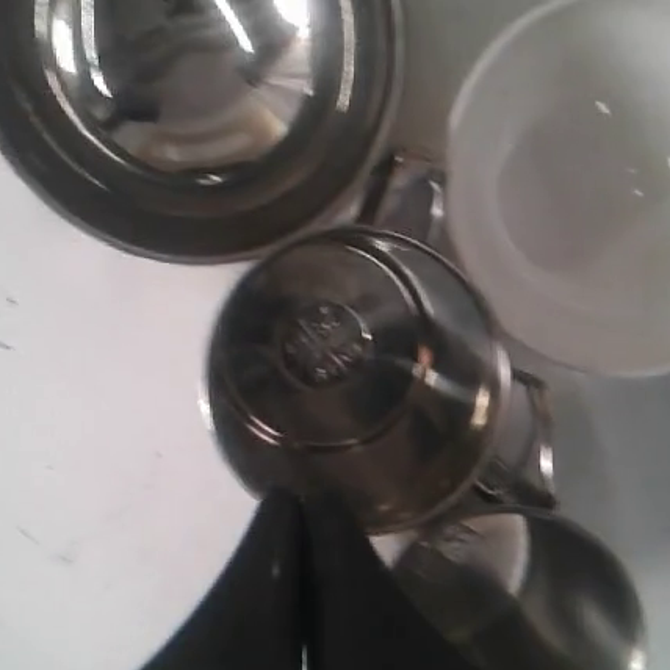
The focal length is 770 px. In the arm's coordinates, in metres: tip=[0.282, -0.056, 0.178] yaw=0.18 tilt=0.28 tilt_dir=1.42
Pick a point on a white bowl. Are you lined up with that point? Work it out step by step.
White bowl: pixel (623, 136)
Going straight down, the gripper lands at: (253, 385)
Error right in the image ~ 0.136 m
Error up in the image ~ 0.092 m
Image right, in the arm's axes = (cos(yaw), sin(yaw)) = (cos(0.18), sin(0.18)) = (0.984, 0.179)
Image up, in the arm's axes = (-sin(yaw), cos(yaw)) = (-0.179, 0.984)
Move = error right * image right + error up * image up = 0.136 * (0.984, 0.179) + 0.092 * (-0.179, 0.984) = (0.117, 0.115) m
Target = tip + move = (0.282, -0.056) + (0.117, 0.115) = (0.399, 0.059) m
Length of the move = sqrt(0.117**2 + 0.115**2) = 0.164 m
Lined up (within 0.02 m)? 0.164 >= 0.02, so no
